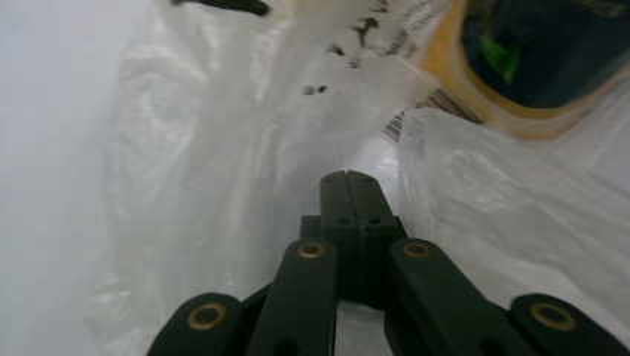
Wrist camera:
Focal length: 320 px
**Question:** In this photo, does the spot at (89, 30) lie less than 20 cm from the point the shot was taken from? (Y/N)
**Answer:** Y

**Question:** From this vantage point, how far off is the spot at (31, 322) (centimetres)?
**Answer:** ~9.9 cm

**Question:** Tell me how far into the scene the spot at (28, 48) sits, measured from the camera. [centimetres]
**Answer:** ~14.0 cm

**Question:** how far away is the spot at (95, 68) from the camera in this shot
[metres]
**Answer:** ~0.138 m

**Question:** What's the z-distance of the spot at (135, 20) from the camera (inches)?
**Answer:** ~5.7 in

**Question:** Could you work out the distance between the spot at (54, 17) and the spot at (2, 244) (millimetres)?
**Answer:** ~106 mm

